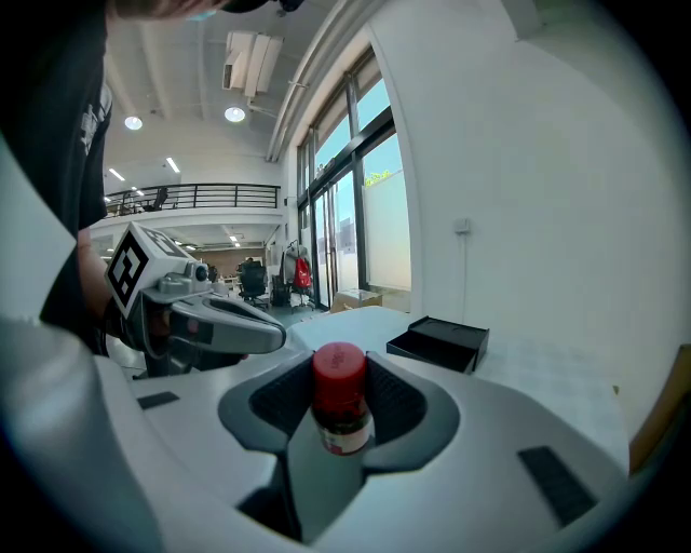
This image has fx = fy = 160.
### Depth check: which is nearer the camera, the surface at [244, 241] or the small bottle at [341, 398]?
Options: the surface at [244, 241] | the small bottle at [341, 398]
the small bottle at [341, 398]

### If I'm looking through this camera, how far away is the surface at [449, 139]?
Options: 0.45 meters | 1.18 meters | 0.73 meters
0.73 meters

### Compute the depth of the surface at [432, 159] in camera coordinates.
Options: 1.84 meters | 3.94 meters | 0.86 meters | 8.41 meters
0.86 meters

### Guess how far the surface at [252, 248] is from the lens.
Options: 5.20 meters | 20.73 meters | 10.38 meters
5.20 meters

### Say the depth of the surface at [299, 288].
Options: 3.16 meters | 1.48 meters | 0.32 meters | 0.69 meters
3.16 meters

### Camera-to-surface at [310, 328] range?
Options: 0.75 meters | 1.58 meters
0.75 meters

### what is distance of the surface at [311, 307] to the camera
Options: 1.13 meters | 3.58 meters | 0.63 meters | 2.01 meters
3.58 meters

